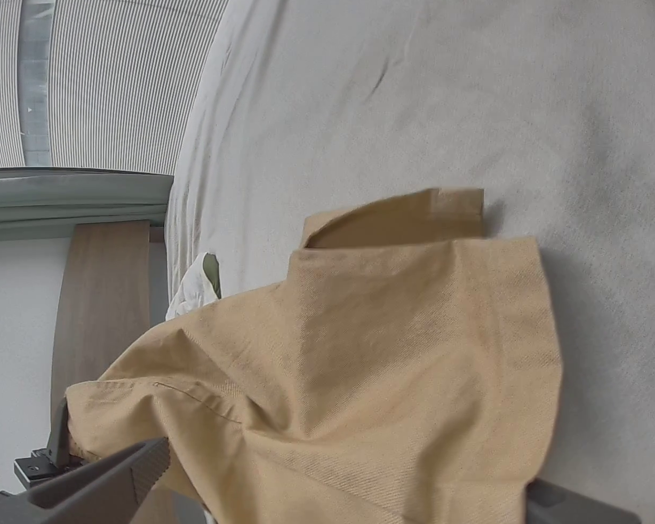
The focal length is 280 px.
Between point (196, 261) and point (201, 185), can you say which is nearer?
point (196, 261)

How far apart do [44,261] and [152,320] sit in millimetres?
659

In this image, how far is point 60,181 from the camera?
861 mm

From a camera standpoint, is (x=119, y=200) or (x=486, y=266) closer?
(x=486, y=266)

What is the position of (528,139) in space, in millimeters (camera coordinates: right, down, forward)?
(90, -57, 106)

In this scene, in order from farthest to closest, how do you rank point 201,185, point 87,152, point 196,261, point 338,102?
point 87,152
point 201,185
point 196,261
point 338,102

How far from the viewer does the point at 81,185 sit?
0.927 meters

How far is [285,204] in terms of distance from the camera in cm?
27.8

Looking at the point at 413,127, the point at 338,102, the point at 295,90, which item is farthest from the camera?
the point at 295,90

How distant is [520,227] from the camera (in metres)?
0.110

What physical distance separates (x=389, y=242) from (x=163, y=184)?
1.353 metres

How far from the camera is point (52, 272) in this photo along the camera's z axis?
2.996 feet

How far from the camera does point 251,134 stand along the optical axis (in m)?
0.361

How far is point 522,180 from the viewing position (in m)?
0.110

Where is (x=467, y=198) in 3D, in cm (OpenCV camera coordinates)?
(6.4, -3.0, 12.1)

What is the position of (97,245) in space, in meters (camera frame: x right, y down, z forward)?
(-1.061, -0.113, 1.043)

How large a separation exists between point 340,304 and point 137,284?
1.212 meters

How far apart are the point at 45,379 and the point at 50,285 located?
450 mm

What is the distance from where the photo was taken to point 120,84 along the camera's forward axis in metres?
0.827

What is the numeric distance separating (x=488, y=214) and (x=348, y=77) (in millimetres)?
158

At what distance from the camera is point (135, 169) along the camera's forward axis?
112.4 cm

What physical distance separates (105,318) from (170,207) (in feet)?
1.781

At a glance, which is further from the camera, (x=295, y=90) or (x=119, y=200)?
(x=119, y=200)
